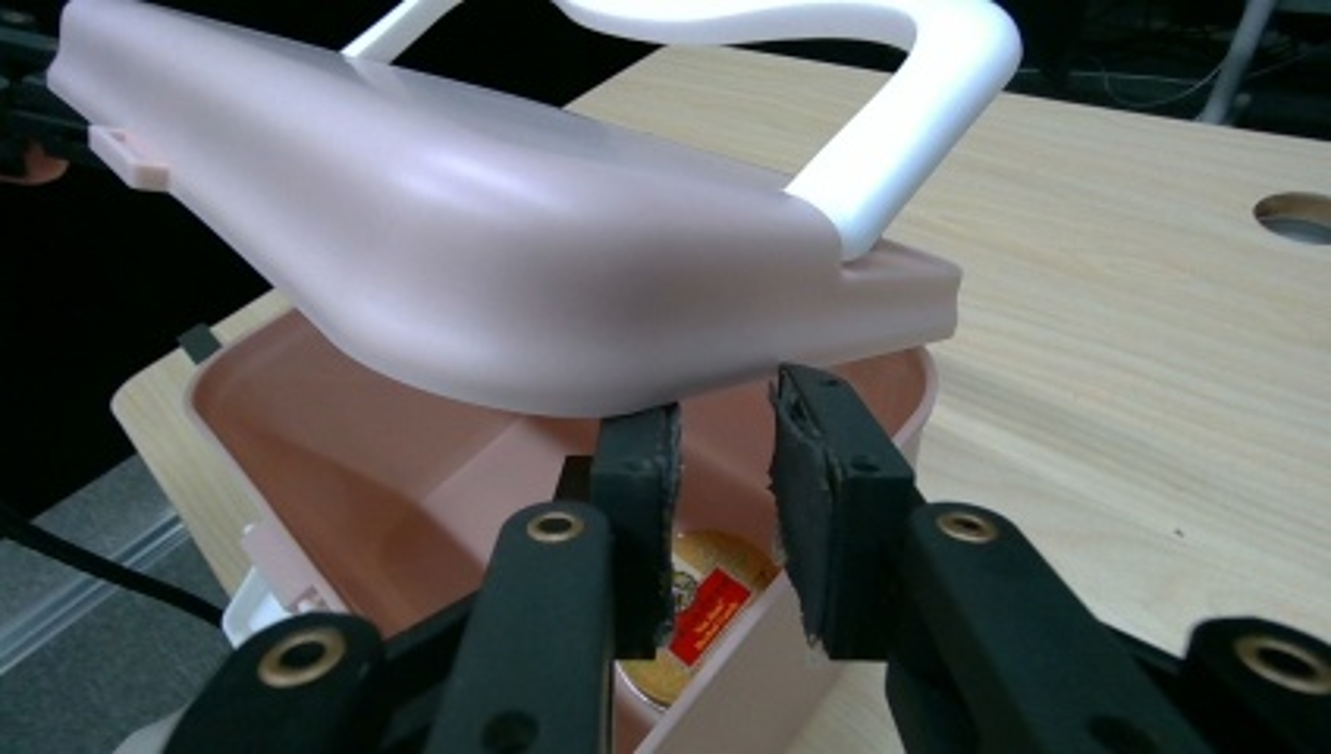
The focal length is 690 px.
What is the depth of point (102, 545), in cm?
122.5
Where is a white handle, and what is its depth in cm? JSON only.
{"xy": [861, 177], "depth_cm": 10.5}
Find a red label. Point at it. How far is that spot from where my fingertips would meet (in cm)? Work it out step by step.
Where the fingertips would meet: pixel (718, 416), depth ≈ 11.2 cm
Red label: pixel (723, 595), depth ≈ 25.4 cm
Forward = object depth − fingertip depth = 25.4 − 11.2 = 14.2 cm
Right of the fingertips ≈ 1.3 cm
Down from the fingertips ≈ 7.5 cm
Total distance = √(forward² + right² + down²) = √(14.2² + 1.3² + 7.5²) = 16.1 cm
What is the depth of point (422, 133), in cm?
8.1
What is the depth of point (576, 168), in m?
0.081
